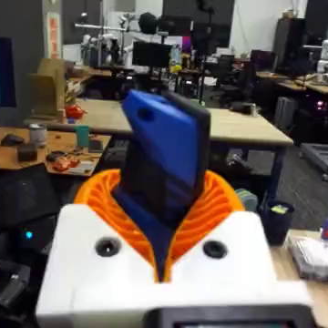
Depth estimate for the point at (238, 19), please. around 614 cm
Depth estimate for the point at (228, 116), please. around 290 cm
Depth estimate for the point at (132, 82), please. around 306 cm
Depth estimate for the point at (147, 57), please. around 499 cm
Depth estimate for the point at (229, 145), please. around 232 cm
